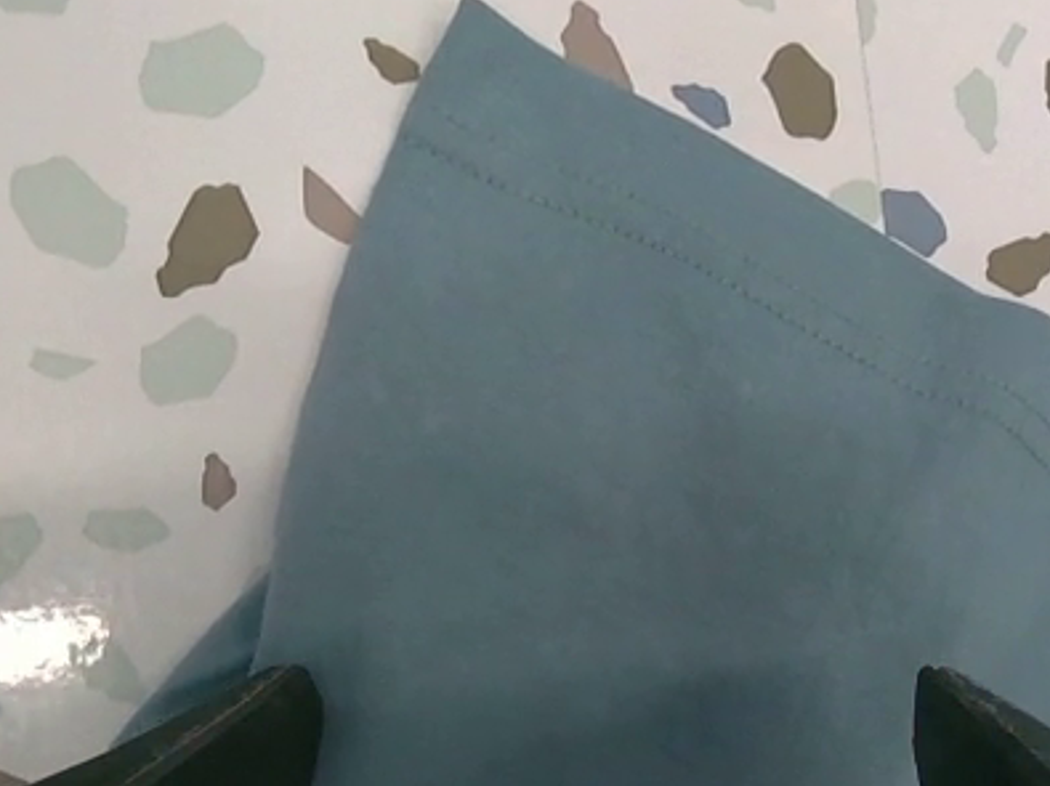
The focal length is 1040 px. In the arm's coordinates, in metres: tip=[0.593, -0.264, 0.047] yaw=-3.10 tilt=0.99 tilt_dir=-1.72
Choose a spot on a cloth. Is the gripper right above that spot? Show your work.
Cloth: at (665, 463)
Going straight down, the gripper lands at: (575, 682)
Offset right in the picture ≈ 0.017 m
Offset up in the picture ≈ 0.037 m
Picture right, in the arm's axes = (cos(yaw), sin(yaw)) = (cos(-3.10), sin(-3.10)) = (-0.999, -0.042)
Picture up, in the arm's axes = (-sin(yaw), cos(yaw)) = (0.042, -0.999)
Move = offset right × picture right + offset up × picture up = 0.017 × (-0.999, -0.042) + 0.037 × (0.042, -0.999) = (-0.015, -0.038) m
Goal = tip + move = (0.593, -0.264) + (-0.015, -0.038) = (0.578, -0.302) m
Distance to move = √((-0.015)² + (-0.038)²) = 0.041 m
Lined up (within 0.02 m)? 0.041 ≥ 0.02, so no
